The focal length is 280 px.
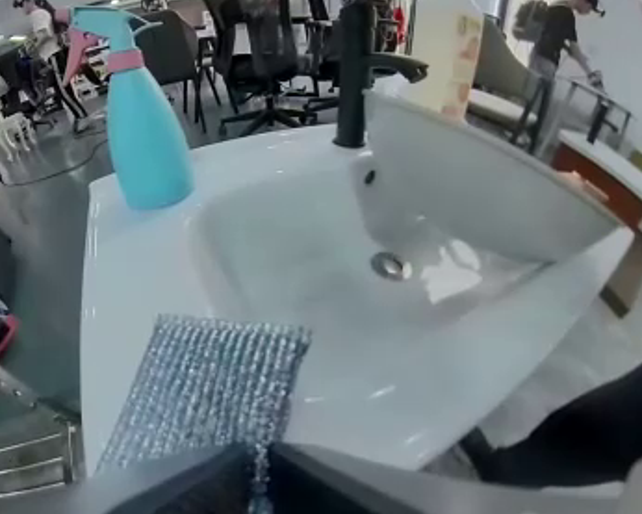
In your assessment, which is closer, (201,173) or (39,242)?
(201,173)

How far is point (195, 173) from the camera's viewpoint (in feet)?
1.04

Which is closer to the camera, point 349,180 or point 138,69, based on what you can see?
point 138,69

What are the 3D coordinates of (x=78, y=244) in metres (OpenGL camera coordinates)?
(-1.040, 0.100, -0.942)

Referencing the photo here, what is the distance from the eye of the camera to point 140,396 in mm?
105

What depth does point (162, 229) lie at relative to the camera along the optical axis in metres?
0.24

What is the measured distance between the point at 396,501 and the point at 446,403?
0.335ft

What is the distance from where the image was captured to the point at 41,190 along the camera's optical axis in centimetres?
129.6

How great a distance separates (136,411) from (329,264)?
0.32 metres

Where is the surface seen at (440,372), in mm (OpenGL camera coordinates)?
(75, -67, -161)

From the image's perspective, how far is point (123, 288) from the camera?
18.1 centimetres

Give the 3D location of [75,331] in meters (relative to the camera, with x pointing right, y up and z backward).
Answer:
(-0.760, -0.211, -0.635)

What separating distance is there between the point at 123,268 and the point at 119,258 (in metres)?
0.01

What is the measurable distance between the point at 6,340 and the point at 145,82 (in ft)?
3.08

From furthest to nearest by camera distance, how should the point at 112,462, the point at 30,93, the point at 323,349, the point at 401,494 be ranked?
the point at 30,93, the point at 323,349, the point at 112,462, the point at 401,494

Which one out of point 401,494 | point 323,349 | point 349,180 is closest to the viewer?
point 401,494

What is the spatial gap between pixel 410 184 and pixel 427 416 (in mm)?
196

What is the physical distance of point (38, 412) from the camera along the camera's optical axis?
44.9 cm

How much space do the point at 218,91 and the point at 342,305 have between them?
2.86 meters

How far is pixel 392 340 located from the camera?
33.7cm

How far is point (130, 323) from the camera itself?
0.16 m

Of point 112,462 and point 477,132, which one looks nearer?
point 112,462

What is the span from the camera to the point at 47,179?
141.3 centimetres
